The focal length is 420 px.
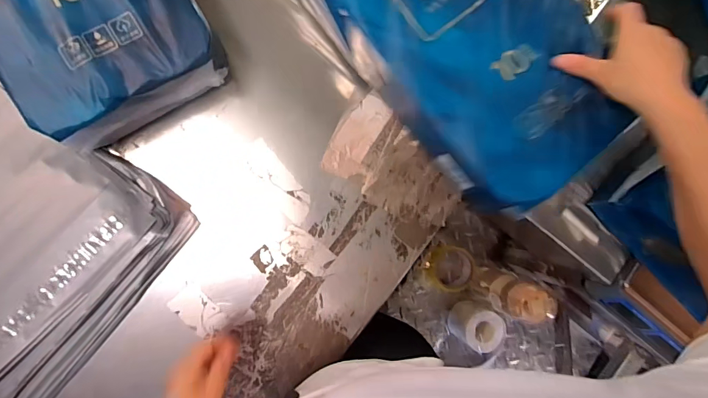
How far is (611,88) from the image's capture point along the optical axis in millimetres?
434

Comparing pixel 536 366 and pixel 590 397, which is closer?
pixel 590 397

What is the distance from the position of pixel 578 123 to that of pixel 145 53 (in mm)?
494

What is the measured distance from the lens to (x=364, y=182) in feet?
1.986

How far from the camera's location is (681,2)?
57.06 inches

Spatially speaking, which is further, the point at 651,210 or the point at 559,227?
the point at 559,227

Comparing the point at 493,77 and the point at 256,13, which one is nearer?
the point at 493,77

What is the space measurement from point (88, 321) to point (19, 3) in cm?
38.6

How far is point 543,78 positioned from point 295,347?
1.548 feet

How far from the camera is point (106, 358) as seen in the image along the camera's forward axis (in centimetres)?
56.4

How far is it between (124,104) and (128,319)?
0.289m

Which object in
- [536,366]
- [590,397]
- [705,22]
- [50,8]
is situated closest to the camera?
[590,397]

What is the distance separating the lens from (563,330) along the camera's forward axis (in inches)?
33.52

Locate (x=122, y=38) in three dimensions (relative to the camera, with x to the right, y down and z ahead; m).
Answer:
(-0.260, -0.181, 0.470)

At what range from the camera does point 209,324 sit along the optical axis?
58.1 centimetres

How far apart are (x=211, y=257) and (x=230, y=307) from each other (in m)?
0.074

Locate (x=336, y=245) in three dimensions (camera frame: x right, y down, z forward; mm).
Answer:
(-25, 67, 602)

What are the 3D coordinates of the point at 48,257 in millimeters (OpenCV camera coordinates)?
(-402, 77, 551)

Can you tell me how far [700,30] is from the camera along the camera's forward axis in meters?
1.420

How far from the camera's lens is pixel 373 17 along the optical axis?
0.478m

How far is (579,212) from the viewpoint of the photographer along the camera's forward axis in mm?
570

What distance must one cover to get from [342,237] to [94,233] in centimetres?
33.2

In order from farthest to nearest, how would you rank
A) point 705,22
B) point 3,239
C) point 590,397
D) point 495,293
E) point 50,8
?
point 705,22, point 495,293, point 3,239, point 50,8, point 590,397
